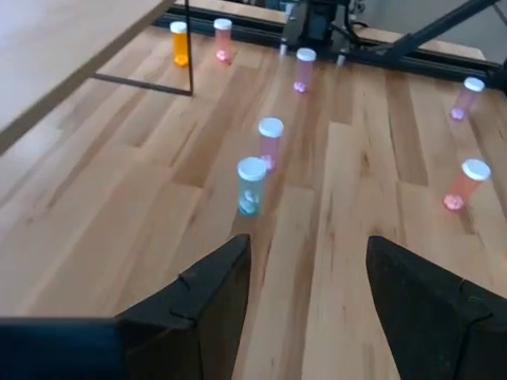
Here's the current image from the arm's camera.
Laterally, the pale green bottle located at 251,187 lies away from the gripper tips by 4.2 cm to the left.
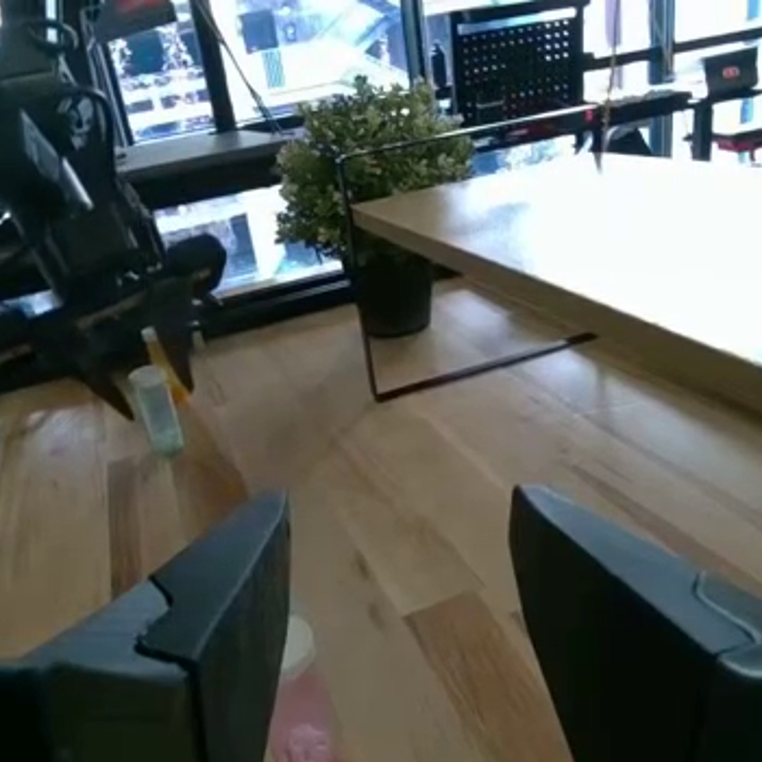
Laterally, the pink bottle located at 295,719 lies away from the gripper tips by 3.1 cm to the left.
